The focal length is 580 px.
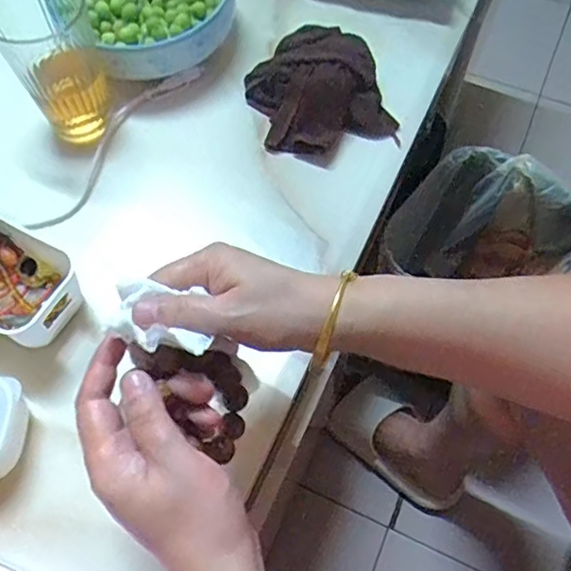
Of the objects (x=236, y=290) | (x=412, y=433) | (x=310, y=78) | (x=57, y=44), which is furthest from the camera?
(x=412, y=433)

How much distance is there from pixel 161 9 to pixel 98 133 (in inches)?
6.68

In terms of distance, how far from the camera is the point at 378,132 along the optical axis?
1.899 ft

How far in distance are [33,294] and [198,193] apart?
178 millimetres

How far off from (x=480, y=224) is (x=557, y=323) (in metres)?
0.497

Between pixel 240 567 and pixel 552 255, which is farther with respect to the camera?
pixel 552 255

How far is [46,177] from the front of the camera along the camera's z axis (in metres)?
0.566

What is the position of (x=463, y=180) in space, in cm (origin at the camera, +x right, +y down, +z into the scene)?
(23.4, -13.8, 75.8)

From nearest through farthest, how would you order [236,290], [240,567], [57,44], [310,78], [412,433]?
[240,567], [236,290], [57,44], [310,78], [412,433]

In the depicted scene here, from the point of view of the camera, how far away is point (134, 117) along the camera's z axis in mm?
594

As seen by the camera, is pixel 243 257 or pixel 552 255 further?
pixel 552 255

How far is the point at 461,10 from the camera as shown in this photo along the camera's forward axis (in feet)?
2.106

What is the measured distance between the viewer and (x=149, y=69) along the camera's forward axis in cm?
57.9

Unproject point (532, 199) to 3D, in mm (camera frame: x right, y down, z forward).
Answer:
(316, -110, 737)

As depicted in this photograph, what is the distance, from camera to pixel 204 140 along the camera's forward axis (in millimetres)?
584

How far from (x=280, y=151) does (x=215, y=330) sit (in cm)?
30.1

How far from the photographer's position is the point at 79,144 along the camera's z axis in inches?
22.70

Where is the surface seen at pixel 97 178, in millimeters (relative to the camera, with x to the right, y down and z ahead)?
(-185, -105, 566)

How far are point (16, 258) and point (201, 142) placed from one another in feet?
0.687

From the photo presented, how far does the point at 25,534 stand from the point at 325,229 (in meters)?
0.350

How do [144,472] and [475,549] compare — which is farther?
[475,549]

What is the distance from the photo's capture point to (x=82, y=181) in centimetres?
56.0

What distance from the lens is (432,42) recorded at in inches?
26.26
